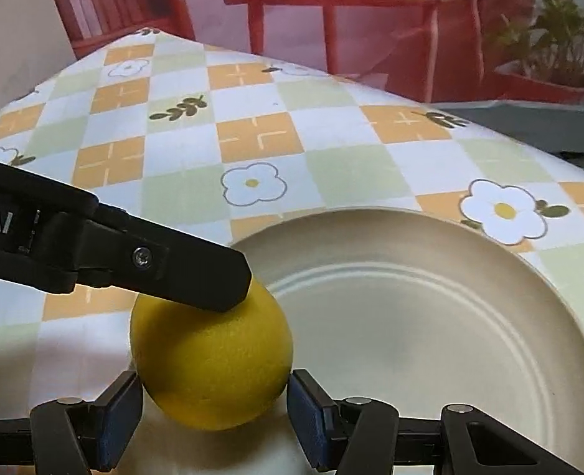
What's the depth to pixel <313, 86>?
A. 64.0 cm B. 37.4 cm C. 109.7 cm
B

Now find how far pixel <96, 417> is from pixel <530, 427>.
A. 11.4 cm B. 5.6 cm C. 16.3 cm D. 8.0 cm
C

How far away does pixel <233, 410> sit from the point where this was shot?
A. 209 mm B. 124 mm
B

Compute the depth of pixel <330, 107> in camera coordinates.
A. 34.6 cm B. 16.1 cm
A

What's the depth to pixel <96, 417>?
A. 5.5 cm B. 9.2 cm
B

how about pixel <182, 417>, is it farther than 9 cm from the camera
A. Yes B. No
A

